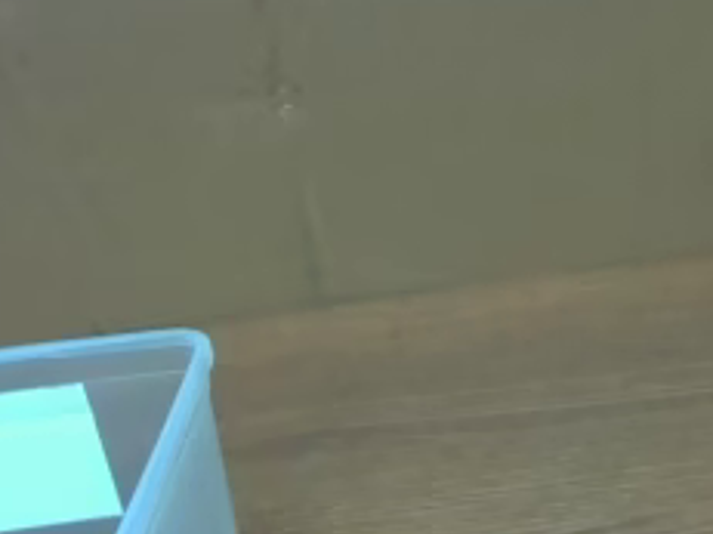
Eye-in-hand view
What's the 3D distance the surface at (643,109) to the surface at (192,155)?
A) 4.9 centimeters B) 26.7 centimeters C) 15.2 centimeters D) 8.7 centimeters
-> B
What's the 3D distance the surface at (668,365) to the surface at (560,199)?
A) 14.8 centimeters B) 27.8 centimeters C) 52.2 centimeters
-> A
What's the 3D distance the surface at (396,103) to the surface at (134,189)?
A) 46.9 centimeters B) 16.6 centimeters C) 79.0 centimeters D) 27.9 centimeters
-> B
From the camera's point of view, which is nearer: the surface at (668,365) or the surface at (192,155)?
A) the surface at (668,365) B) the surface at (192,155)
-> A
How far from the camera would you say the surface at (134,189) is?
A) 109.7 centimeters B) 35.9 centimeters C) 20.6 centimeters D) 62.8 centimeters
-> D
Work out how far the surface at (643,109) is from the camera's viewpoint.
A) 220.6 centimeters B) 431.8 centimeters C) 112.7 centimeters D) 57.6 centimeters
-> D
